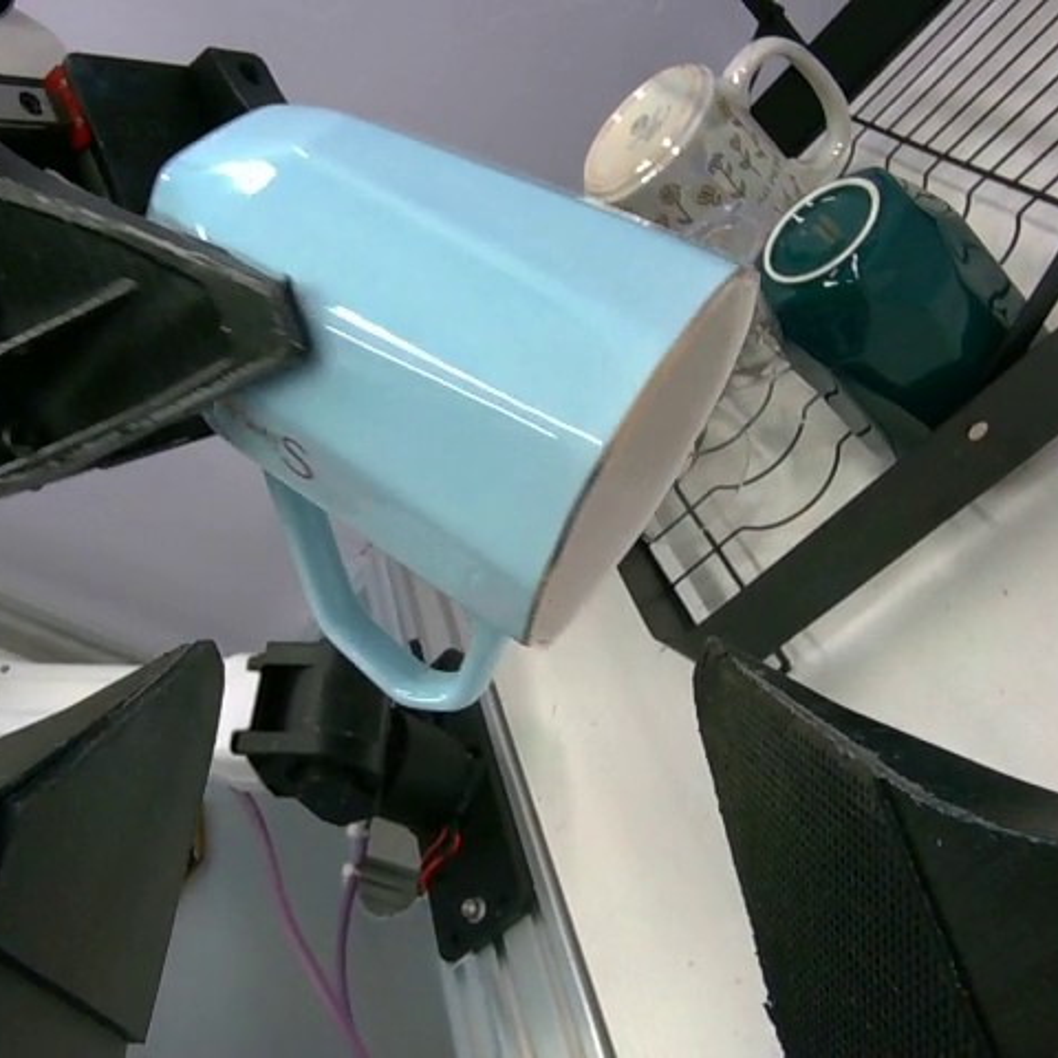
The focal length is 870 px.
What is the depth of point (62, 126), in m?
0.218
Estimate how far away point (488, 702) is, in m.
0.557
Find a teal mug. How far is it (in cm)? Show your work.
Location: (880, 281)
Endpoints: (802, 201), (979, 389)
Size in the image = √((979 - 802)² + (389 - 201)²) = 258 px
Real size ≈ 9.8 cm
Distance from the camera = focal length × real size / size in the image = 870 × 9.8 / 258 = 33.0 cm
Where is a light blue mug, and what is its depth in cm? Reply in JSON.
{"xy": [494, 413], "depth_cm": 13.7}
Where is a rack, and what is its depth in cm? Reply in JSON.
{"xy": [1003, 104], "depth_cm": 45.7}
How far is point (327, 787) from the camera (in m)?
0.451
